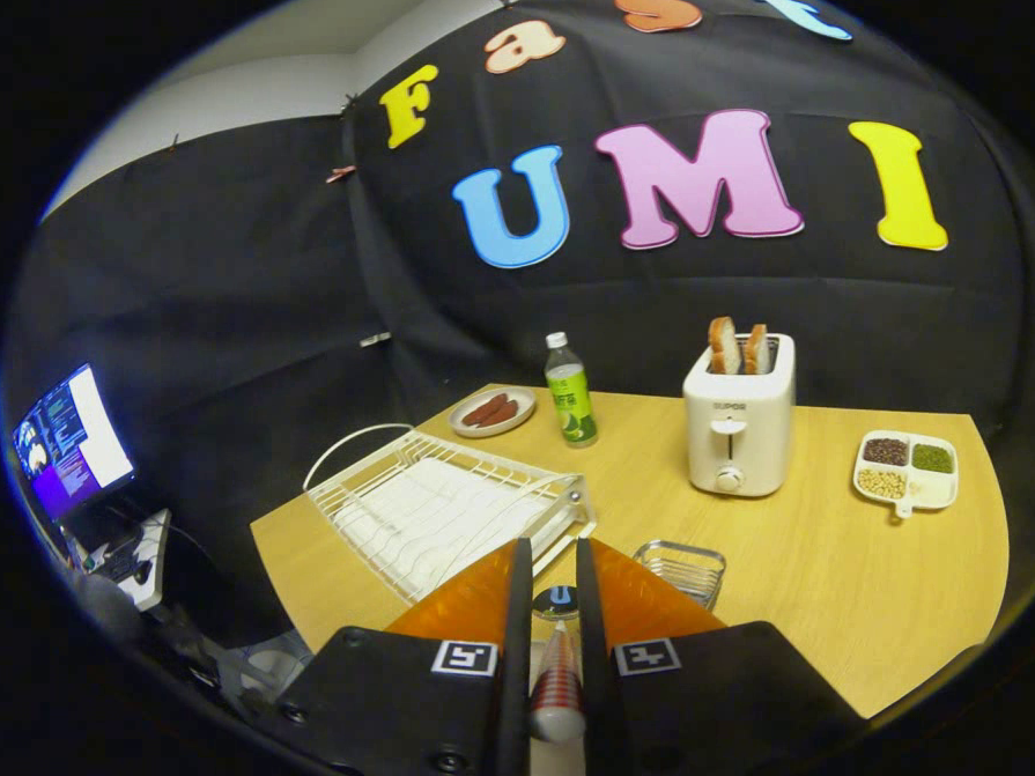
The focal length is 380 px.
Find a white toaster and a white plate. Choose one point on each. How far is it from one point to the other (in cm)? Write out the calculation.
White toaster: at (737, 405), depth ~ 35.6 cm
White plate: at (520, 393), depth ~ 87.6 cm
Difference in the image plane ~ 27.0 cm
Depth difference = 87.6 - 35.6 = 52.0 cm
Straight-line distance = sqrt(difference in the image plane**2 + depth difference**2) = sqrt(27.0**2 + 52.0**2) = 58.6 cm
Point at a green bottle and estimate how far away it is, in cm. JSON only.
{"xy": [562, 370], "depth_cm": 57.0}
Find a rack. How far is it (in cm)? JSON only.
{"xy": [434, 501], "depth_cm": 53.4}
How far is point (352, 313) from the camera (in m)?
1.098
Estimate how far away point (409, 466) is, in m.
0.661
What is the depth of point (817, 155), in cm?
40.0
